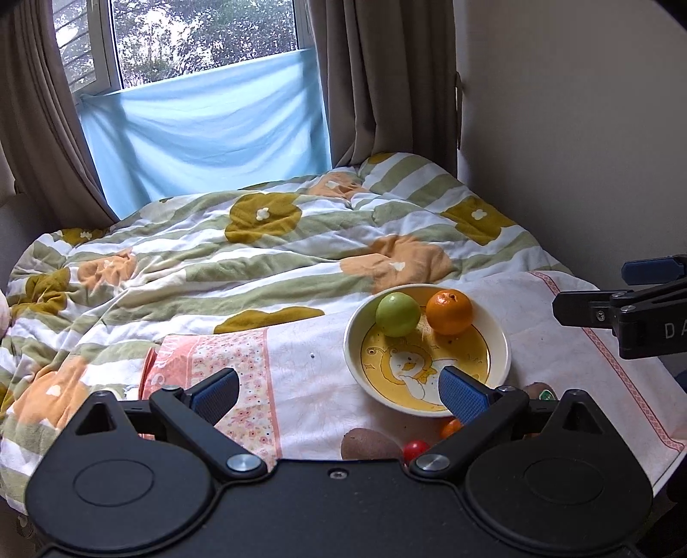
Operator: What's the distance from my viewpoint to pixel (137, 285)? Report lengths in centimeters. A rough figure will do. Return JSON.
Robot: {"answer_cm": 83}
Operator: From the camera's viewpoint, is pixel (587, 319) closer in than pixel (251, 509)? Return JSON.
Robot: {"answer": false}
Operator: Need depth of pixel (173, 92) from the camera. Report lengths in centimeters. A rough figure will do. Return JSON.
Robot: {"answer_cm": 110}
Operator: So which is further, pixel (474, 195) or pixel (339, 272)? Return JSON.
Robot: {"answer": "pixel (474, 195)"}
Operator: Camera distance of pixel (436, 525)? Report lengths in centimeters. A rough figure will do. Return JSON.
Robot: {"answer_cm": 4}
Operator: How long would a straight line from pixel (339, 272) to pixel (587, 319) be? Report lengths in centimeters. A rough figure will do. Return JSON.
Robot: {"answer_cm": 68}
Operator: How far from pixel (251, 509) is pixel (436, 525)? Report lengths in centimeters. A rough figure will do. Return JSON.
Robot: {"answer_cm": 3}
